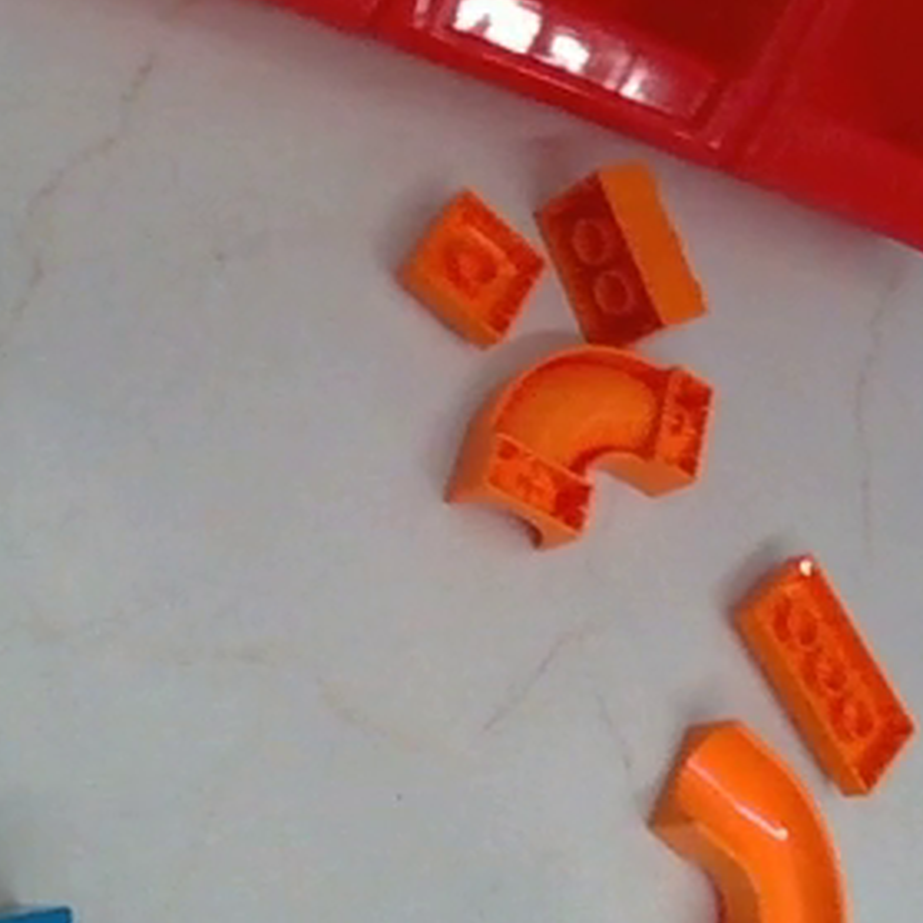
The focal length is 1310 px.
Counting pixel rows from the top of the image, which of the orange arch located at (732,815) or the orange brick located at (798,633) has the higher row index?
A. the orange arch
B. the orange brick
A
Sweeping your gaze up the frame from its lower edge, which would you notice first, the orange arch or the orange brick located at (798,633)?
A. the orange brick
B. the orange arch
B
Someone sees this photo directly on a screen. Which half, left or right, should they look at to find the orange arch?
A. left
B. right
B
